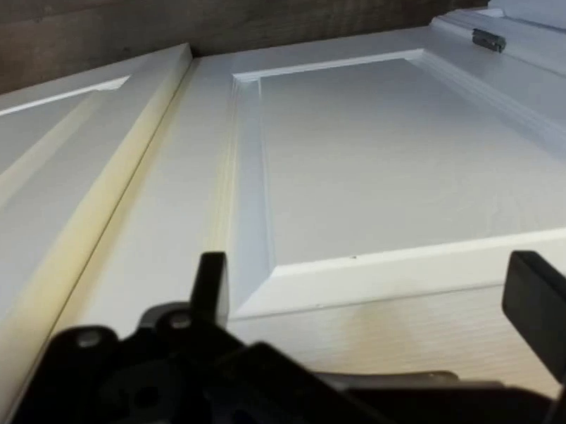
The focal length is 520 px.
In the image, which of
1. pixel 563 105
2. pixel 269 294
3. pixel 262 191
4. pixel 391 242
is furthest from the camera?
pixel 563 105

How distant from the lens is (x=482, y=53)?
719mm

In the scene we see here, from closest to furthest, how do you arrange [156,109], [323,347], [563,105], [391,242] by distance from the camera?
[323,347], [391,242], [563,105], [156,109]

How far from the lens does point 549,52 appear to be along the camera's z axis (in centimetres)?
63.2

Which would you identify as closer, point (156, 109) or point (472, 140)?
point (472, 140)

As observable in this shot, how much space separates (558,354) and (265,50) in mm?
945

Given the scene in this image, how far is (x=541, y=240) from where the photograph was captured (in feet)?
0.973

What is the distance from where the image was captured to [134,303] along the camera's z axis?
30.1 cm

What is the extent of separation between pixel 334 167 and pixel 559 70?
32.2 centimetres

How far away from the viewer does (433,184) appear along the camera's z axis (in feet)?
1.248

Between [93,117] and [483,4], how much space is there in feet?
2.601

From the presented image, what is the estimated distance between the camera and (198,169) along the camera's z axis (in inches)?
18.94

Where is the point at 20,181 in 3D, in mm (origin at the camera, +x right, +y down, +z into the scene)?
(-228, -27, 445)

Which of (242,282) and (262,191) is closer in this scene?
(242,282)

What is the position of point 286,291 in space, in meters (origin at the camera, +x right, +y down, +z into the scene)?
(0.002, 0.045, 0.292)

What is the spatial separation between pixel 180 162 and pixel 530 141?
1.027ft

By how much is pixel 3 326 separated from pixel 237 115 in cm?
43.4

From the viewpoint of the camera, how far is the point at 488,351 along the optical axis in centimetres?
22.8

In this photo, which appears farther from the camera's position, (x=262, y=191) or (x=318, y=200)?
(x=262, y=191)

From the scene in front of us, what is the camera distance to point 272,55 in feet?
3.104

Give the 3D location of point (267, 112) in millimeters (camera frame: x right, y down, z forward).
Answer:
(-18, -118, 619)

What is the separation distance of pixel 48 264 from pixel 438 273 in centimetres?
21.8

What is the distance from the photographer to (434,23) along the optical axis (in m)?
0.997
